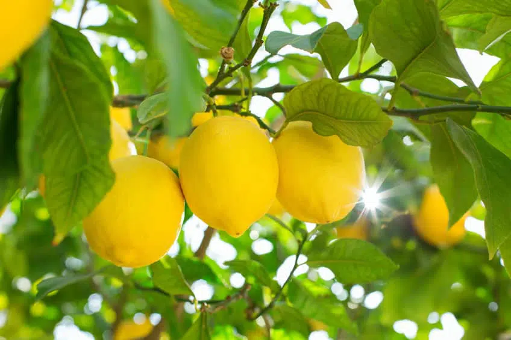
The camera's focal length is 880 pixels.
Operator: In the actual world, the yellow lemon located at (228,173) is how far from the green leaf located at (75,142) in centimeters? No need to be exact. Leave out the unit.
Robot: 11
Operator: What's the range from the camera to the yellow lemon located at (228,173) in centimeters? No need to be exact. Leave out the unit.
Robot: 57
Operator: From this vantage point, how far off is the point at (65,117) in centimeters? No need to be exact. Leave out the unit.
Robot: 50
Operator: how far between the point at (65,117) and the point at (266,170)
(Unit: centimeters) No need to be exact. Leave out the unit.
Robot: 15
Operator: What's the depth to the green leaf located at (75,142) in centimeters? No need to be exact. Leave out the unit.
Robot: 50
Operator: depth from camera for the point at (496,221)
(Unit: centimeters) No need to be exact. Leave out the unit.
Robot: 61
Operator: Estimate depth: the point at (266,170). (Unit: centimeters) No need to be exact. Leave out the unit.
Robot: 59
Operator: Along the viewing direction, how far away is the point at (150,198) in centimeters? No need to be exact. Leave out the unit.
Robot: 59
